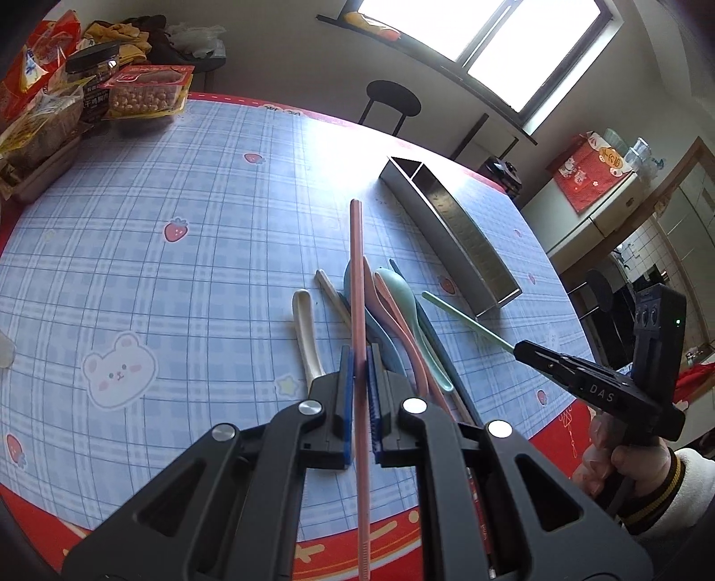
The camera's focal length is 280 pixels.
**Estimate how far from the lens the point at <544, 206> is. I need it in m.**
1.65

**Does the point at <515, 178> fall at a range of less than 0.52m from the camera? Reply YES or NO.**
NO

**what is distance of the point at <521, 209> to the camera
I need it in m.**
1.85

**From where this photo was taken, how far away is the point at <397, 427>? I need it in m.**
0.07

